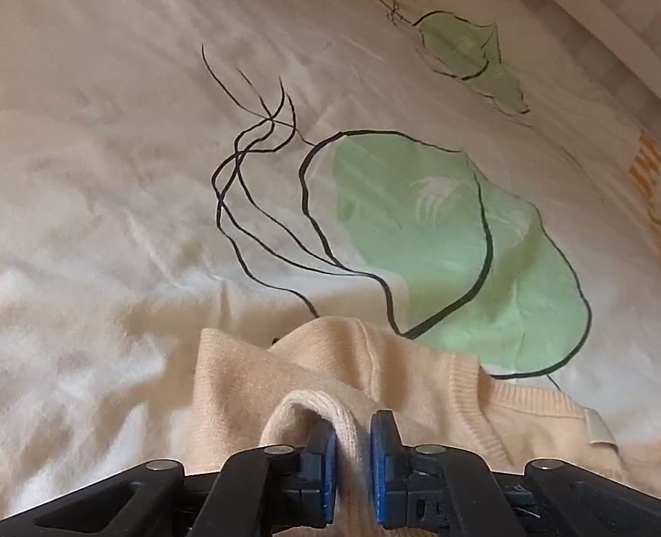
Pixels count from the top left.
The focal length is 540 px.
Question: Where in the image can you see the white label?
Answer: 597,425

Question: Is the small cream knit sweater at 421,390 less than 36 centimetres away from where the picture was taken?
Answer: yes

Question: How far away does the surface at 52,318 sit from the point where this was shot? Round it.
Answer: Looks like 16 centimetres.

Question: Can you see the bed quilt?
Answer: yes

